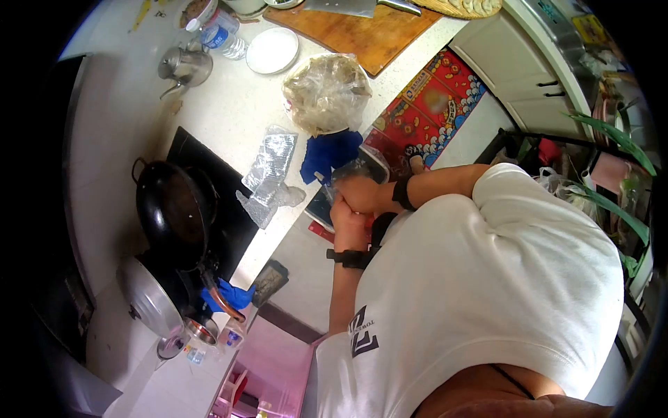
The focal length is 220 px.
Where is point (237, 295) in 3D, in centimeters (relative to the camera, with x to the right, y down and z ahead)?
(-40.0, 27.5, 72.5)

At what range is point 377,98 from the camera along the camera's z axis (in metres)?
0.45

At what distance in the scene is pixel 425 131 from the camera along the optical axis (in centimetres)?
116.8

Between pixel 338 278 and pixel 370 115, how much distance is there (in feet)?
1.27

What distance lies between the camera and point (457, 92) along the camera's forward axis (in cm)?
103.4

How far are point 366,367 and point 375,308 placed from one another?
0.236 ft

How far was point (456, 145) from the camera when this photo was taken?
1185mm

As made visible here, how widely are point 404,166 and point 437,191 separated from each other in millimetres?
983

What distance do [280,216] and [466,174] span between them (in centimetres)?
47.8

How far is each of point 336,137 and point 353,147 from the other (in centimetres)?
5.0

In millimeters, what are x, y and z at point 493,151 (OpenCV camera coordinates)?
(1023, -485, 1112)

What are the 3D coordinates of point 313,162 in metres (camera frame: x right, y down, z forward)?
(-0.066, -0.151, 0.506)

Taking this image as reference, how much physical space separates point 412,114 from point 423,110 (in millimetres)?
90

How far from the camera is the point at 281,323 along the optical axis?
2243 millimetres

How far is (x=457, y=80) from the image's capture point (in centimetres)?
100.5

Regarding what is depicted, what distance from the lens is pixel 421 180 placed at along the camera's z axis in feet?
1.15

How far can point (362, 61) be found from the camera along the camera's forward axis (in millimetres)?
398

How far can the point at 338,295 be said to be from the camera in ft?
1.43

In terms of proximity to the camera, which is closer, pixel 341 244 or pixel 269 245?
pixel 341 244
